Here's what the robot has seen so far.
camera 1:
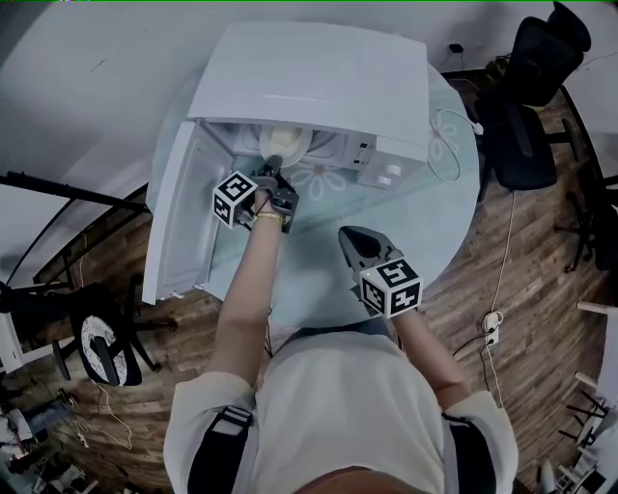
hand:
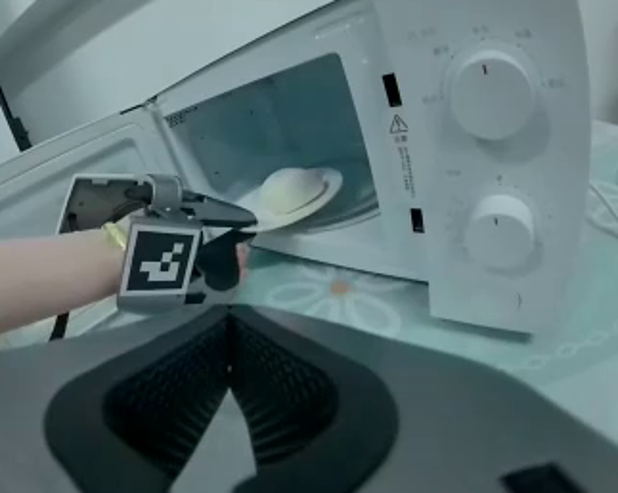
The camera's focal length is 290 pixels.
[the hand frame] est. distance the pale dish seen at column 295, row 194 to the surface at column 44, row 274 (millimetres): 268
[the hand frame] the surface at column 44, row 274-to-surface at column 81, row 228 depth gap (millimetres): 75
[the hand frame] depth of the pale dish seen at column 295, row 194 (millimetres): 344
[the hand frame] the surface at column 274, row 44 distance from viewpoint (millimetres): 187
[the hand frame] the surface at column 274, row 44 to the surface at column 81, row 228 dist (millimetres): 242
